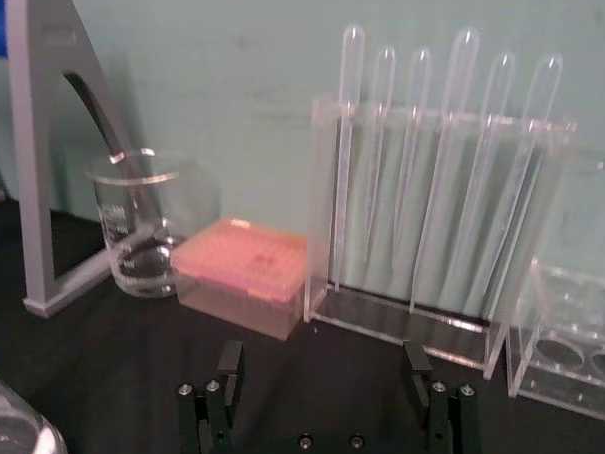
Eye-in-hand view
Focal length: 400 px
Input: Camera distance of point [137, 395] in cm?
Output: 27.5 cm
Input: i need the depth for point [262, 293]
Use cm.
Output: 31.4 cm
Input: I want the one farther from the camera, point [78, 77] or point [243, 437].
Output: point [78, 77]
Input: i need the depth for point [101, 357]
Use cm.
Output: 30.5 cm
